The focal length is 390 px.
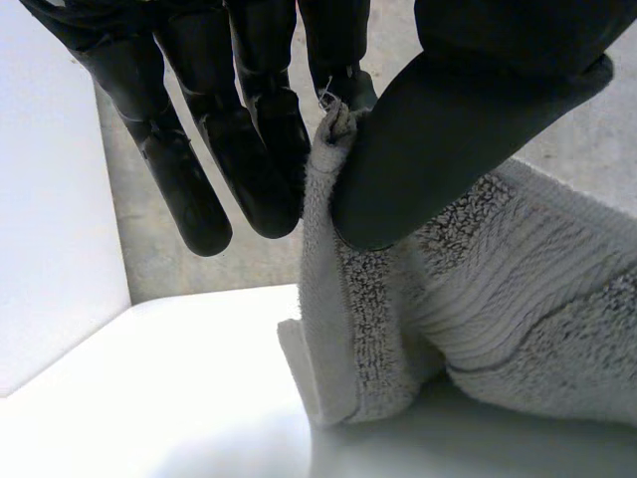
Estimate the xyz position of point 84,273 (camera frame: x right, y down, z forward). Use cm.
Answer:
(-30.9, 4.1, 50.9)

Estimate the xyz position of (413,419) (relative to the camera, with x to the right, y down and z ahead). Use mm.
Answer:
(61, 115, 251)

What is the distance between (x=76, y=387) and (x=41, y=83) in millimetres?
382

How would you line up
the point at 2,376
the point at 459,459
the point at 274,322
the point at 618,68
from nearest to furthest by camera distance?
the point at 459,459
the point at 2,376
the point at 274,322
the point at 618,68

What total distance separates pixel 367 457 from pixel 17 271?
39.2cm

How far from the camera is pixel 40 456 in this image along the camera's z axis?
10.27 inches

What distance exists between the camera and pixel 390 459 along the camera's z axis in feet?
0.723

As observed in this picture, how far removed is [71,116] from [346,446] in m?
0.555

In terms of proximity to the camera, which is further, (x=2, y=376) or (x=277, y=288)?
(x=277, y=288)

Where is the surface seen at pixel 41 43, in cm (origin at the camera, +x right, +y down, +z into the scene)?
(-36.1, -25.8, 50.3)

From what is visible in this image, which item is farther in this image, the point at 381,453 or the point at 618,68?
the point at 618,68

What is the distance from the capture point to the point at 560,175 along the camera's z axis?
2.110 ft

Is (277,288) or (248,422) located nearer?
(248,422)

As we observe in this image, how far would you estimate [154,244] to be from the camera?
25.01 inches

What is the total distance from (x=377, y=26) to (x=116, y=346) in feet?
1.887

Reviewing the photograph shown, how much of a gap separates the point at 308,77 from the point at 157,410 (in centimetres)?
50.4

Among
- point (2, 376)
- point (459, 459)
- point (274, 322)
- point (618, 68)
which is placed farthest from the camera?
point (618, 68)

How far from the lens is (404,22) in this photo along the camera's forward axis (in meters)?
0.597

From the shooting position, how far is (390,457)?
0.728 ft

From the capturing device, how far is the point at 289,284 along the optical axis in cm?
65.0

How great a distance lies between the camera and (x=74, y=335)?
1.533ft

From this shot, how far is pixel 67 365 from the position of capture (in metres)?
0.410

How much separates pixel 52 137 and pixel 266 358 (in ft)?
1.298
